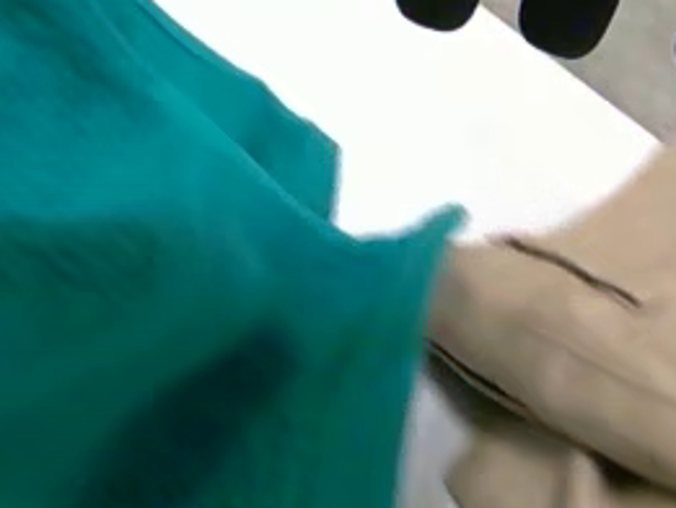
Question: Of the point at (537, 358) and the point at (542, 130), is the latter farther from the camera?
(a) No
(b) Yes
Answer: b

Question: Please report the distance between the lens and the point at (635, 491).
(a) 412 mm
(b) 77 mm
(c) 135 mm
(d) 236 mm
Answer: d

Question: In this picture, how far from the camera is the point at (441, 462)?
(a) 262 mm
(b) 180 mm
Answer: a

